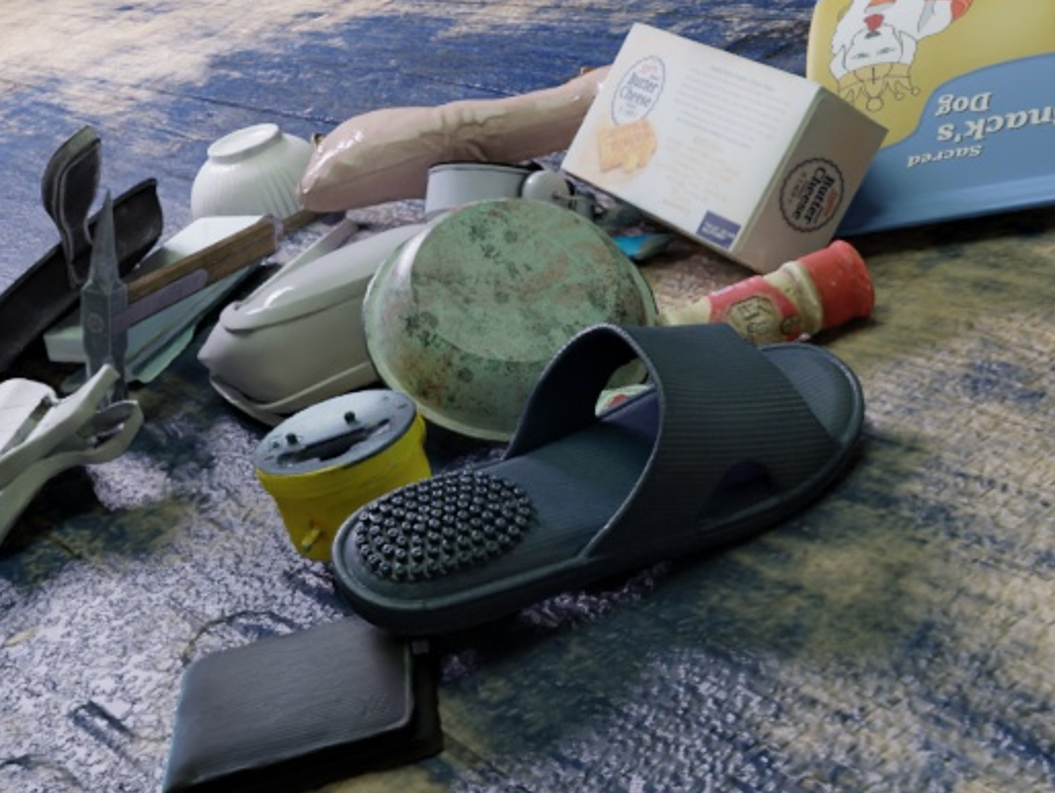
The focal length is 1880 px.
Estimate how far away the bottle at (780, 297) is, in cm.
96.8
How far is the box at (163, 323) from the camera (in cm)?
129.4
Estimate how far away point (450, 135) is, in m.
1.260
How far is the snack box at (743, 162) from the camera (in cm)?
109.7
